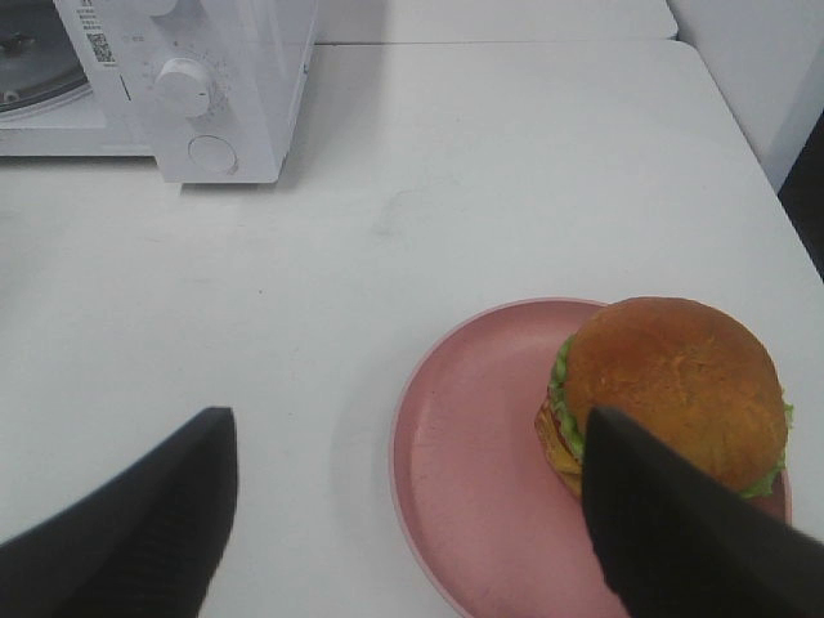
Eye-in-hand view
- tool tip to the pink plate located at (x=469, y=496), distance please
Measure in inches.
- Around 9.9 in, I'd say.
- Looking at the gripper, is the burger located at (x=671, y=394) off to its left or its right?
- I'd say right.
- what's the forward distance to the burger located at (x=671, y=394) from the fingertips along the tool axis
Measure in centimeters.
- Roughly 14.5 cm.
